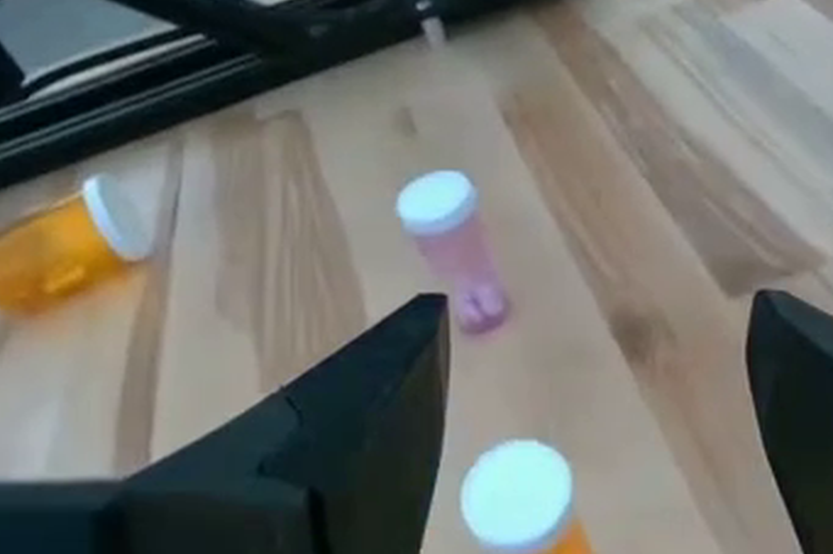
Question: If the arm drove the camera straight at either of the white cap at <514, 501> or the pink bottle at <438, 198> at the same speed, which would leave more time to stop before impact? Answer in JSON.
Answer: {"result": "the pink bottle"}

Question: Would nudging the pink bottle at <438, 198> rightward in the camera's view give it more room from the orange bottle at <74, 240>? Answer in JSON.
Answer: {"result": "yes"}

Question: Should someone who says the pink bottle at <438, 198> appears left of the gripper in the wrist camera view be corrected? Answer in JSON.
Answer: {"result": "no"}

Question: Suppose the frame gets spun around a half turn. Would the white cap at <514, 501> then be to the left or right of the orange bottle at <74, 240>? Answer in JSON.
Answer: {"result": "left"}

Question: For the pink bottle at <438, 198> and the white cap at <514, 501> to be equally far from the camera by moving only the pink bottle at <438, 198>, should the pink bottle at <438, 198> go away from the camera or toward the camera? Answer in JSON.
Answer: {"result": "toward the camera"}

